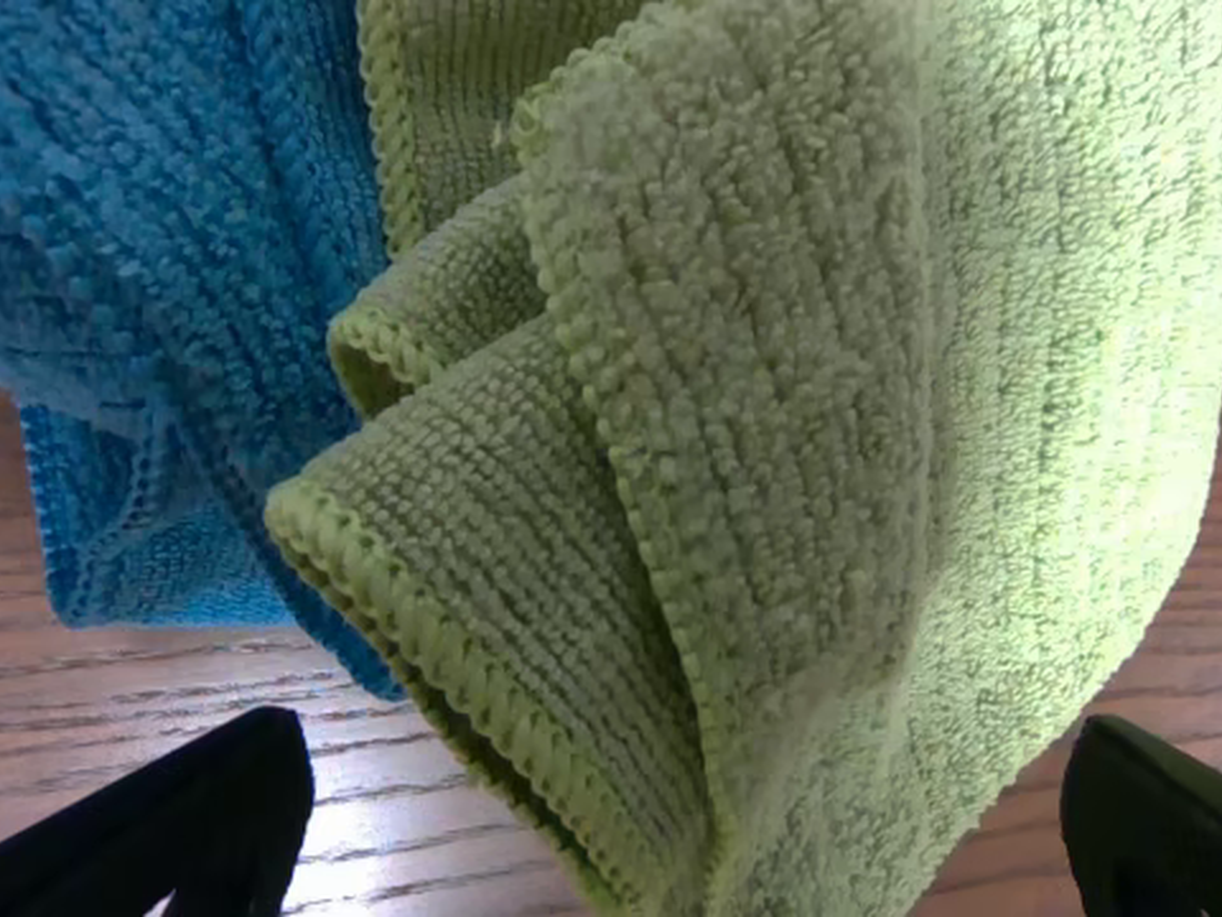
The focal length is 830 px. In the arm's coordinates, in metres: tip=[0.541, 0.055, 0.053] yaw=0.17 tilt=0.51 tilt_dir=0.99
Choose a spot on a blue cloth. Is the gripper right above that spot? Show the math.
Blue cloth: at (120, 238)
Spot straight below the gripper: (554, 612)
Error right in the picture ≈ -0.054 m
Error up in the picture ≈ 0.056 m
Picture right, in the arm's axes = (cos(yaw), sin(yaw)) = (cos(0.17), sin(0.17)) = (0.986, 0.169)
Picture up, in the arm's axes = (-sin(yaw), cos(yaw)) = (-0.169, 0.986)
Move = error right * picture right + error up * picture up = -0.054 * (0.986, 0.169) + 0.056 * (-0.169, 0.986) = (-0.063, 0.046) m
New position = tip + move = (0.541, 0.055) + (-0.063, 0.046) = (0.478, 0.101) m
Distance to move = sqrt((-0.063)^2 + 0.046^2) = 0.078 m
Lined up (within 0.02 m)? 0.078 >= 0.02, so no
